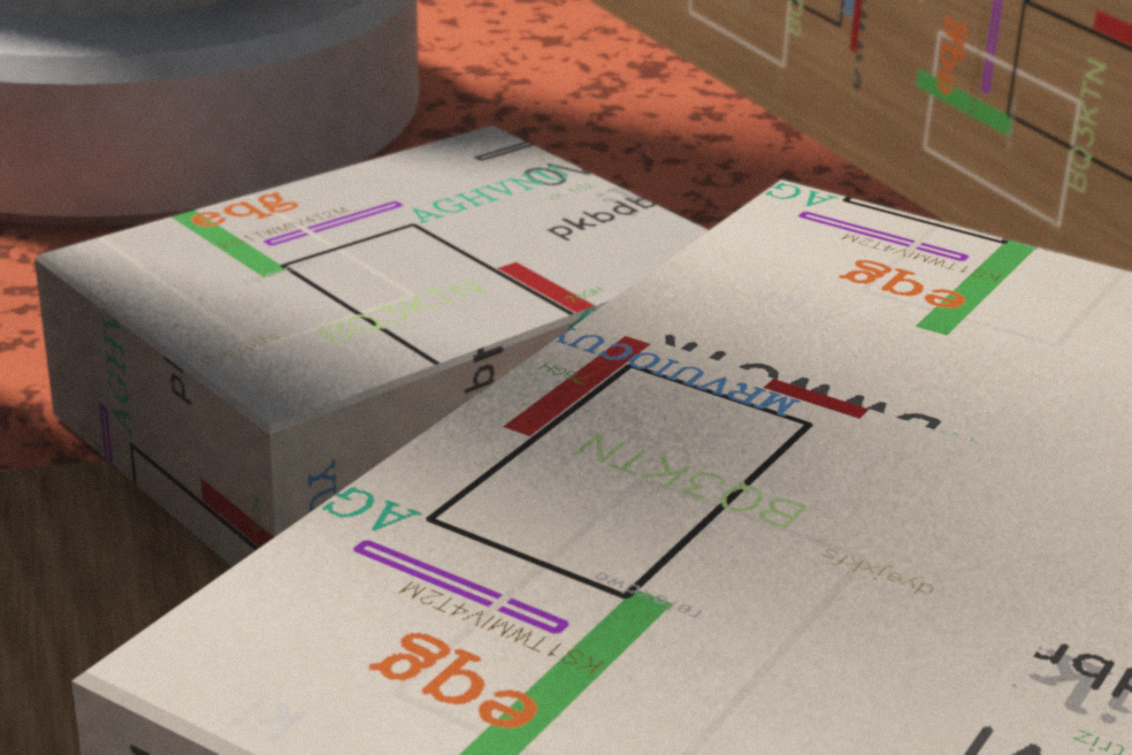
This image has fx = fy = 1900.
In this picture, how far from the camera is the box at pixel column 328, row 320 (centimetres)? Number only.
27.7
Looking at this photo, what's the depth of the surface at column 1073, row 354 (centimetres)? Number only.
19.7
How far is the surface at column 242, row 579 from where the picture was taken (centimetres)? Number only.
15.9
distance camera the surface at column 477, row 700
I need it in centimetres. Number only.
14.6
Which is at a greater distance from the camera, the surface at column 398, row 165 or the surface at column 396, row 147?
surface at column 396, row 147
